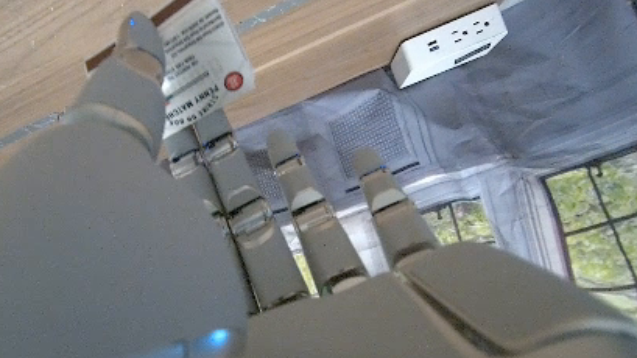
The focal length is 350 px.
Need depth of the spot at pixel [429, 195] from the camera.
25.1 in
Farther one, the spot at pixel [36, 8] or the spot at pixel [611, 215]?
the spot at pixel [611, 215]
what is distance of the spot at pixel [553, 45] to the camera
25.5 in
Can you tell how far the spot at pixel [351, 13] is from the camera?
17.7 in
